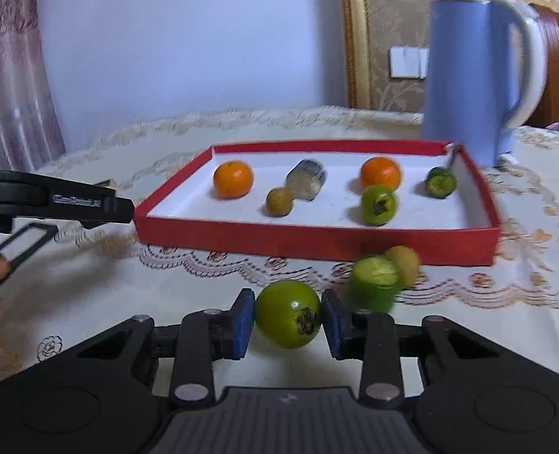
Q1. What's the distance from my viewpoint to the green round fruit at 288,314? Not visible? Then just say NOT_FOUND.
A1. about 12.9 cm

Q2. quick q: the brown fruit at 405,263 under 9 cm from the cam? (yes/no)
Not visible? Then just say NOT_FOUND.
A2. no

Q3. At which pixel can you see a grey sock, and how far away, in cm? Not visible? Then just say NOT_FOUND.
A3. NOT_FOUND

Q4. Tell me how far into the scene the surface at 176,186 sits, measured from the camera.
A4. about 35.4 cm

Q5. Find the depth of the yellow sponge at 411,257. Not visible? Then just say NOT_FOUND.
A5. NOT_FOUND

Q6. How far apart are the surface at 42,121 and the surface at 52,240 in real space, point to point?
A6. about 121.6 cm

